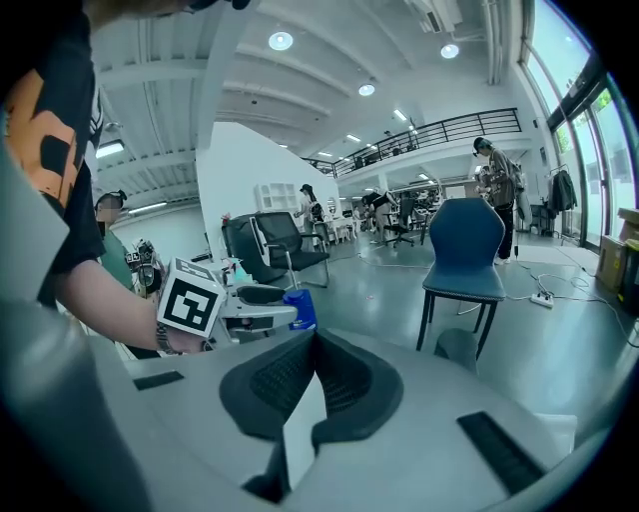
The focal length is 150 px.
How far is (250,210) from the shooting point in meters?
2.899

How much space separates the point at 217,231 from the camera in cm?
234.6

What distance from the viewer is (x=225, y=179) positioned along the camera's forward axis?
8.068 ft

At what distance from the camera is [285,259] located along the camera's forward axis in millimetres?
1574

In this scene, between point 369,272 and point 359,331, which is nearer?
point 359,331

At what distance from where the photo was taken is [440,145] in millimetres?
3399

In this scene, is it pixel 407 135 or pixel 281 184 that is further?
pixel 407 135

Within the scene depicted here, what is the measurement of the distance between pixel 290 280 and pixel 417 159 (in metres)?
5.587

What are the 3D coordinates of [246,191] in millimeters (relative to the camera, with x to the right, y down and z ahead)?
(-1505, -1288, 2837)

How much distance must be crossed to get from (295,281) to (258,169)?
2930mm

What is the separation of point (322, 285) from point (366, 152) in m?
6.105

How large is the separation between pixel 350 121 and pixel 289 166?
4027 millimetres

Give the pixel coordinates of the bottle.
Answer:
(299, 308)

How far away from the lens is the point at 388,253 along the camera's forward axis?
277.0 centimetres

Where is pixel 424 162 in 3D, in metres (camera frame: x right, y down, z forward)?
(3.568, -3.061, 4.015)

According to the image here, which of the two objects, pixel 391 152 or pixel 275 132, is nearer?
pixel 391 152

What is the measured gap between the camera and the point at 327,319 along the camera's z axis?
126.0 centimetres

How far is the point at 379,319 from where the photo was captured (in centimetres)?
112.2
